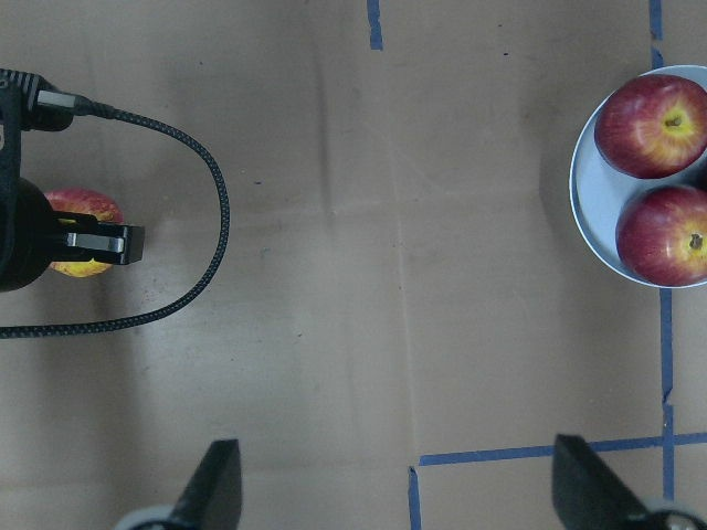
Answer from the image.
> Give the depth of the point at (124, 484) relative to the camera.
48.6 cm
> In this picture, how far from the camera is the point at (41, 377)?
47.7 cm
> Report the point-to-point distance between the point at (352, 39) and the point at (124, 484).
45.9 cm
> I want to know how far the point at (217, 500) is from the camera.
12.3 cm
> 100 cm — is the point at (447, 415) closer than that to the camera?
yes
